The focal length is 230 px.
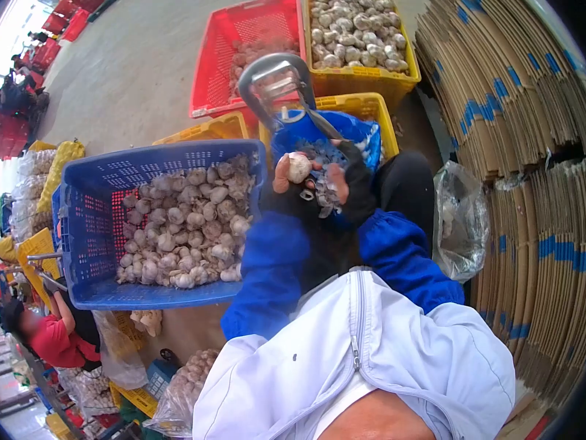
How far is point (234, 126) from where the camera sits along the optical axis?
68.1 cm

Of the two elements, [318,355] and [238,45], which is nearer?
[318,355]

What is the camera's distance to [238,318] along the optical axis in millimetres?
337

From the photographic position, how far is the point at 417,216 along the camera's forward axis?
1.346ft

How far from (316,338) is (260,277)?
170 millimetres

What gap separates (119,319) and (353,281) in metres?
1.44

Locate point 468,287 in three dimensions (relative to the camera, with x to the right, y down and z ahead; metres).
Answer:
(0.719, 0.270, 0.674)

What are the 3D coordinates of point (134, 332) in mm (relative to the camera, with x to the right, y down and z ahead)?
(-1009, 737, 1046)

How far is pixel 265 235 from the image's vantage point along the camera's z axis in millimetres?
376

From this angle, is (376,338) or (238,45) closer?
(376,338)

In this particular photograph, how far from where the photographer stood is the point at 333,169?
35.6 centimetres

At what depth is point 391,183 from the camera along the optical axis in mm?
452

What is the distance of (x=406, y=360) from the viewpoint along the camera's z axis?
0.18 meters

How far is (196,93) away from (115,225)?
580mm

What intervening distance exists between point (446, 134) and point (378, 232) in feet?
2.23

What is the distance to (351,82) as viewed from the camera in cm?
70.5

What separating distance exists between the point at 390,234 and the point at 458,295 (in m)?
0.17

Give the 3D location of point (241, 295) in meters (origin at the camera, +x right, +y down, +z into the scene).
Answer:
(-0.092, 0.136, 0.382)

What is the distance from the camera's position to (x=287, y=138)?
544 mm

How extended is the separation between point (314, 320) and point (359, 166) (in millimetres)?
244
